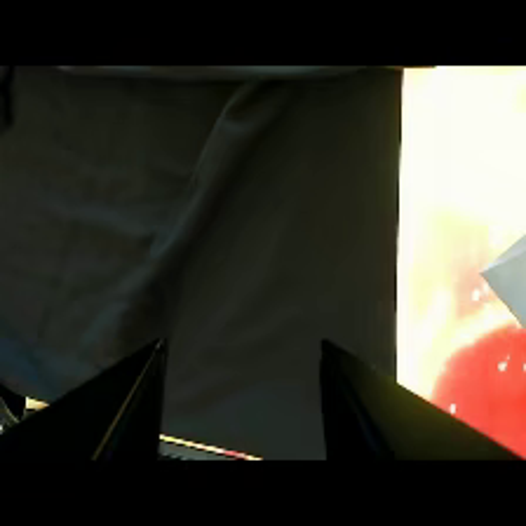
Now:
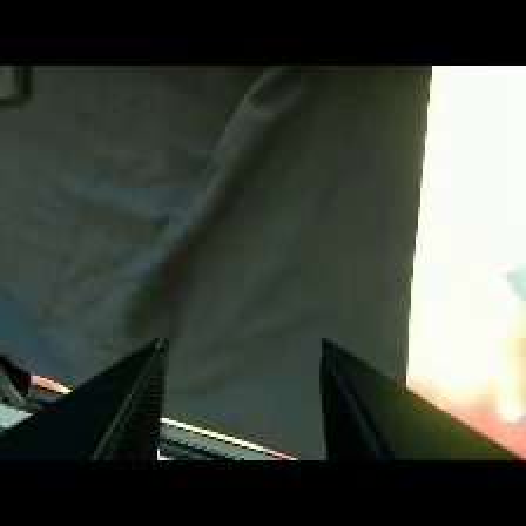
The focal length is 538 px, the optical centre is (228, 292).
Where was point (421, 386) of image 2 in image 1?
[409, 386]
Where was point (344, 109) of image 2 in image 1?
[317, 121]
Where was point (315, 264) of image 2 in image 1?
[300, 273]
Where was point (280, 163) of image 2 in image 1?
[260, 176]
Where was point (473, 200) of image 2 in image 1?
[447, 203]
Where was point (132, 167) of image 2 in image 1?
[116, 188]
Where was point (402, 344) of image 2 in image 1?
[388, 346]
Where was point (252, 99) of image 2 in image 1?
[228, 117]
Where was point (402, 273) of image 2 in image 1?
[384, 277]
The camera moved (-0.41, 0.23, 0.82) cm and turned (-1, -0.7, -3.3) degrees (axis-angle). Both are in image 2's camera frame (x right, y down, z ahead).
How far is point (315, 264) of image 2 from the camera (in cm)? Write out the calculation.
Match in image 1: (300, 273)
Lens distortion: small
With the camera's turn undone = (300, 273) rotated by (1, 0.7, 3.3) degrees = (308, 268)
Shift in x = 308 − 315 = -7 px, too small to triangulate
Depth ≈ 39.8 cm
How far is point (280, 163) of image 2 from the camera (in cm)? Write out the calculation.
Match in image 1: (260, 176)
Lens distortion: small
With the camera's turn undone = (260, 176) rotated by (1, 0.7, 3.3) degrees = (274, 168)
Shift in x = 274 − 280 = -6 px, too small to triangulate
Depth ≈ 40.5 cm
